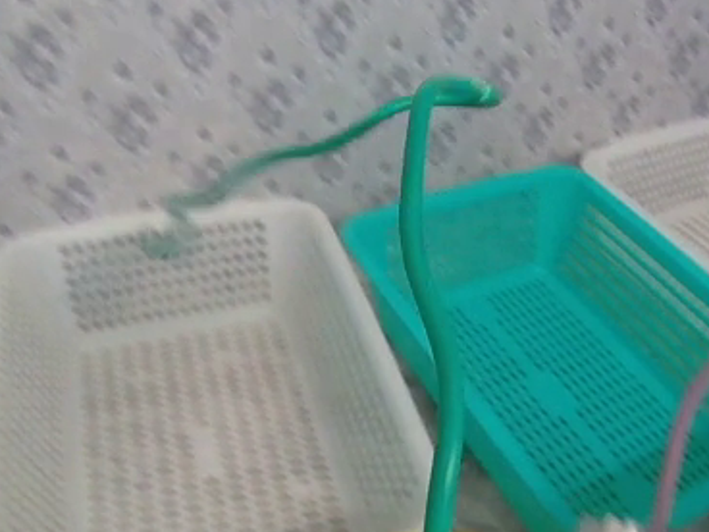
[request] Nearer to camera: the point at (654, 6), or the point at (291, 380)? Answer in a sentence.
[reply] For the point at (654, 6) versus the point at (291, 380), closer to the camera is the point at (291, 380).
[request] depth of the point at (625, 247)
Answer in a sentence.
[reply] The estimated depth of the point at (625, 247) from the camera is 0.676m.
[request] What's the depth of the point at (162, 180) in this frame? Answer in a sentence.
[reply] Looking through the camera, the point at (162, 180) is about 0.684m away.
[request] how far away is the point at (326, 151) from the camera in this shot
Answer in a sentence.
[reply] The range from the camera to the point at (326, 151) is 0.725m.
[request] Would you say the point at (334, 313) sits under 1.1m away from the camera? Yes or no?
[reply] Yes
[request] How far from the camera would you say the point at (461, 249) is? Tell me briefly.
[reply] From the lens, the point at (461, 249) is about 0.713m away.
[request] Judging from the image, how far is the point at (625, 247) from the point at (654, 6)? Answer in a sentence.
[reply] The distance from the point at (625, 247) to the point at (654, 6) is 0.264m.
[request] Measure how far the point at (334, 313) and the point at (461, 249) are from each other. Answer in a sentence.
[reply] From the point at (334, 313) to the point at (461, 249) it is 0.173m.
